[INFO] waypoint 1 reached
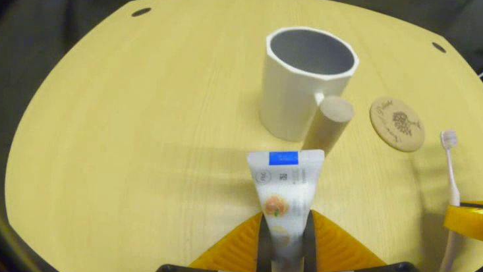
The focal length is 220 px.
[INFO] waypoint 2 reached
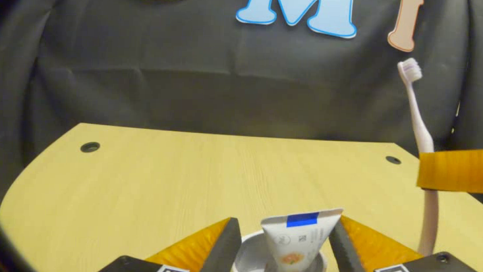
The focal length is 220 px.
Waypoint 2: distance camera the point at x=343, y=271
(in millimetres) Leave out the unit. 81
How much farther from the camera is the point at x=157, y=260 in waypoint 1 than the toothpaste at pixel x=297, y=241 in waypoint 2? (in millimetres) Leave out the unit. 61
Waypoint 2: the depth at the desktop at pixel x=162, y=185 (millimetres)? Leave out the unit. 386
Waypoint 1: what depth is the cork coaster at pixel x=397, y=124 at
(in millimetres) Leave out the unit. 236
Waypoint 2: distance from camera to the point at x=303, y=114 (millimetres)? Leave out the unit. 695
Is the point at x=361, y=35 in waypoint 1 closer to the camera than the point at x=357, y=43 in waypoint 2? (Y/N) Y.
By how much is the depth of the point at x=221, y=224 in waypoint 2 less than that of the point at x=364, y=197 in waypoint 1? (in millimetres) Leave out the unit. 56
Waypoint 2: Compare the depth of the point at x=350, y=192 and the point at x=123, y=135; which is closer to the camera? point at x=350, y=192
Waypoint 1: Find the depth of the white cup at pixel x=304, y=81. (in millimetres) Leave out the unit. 153
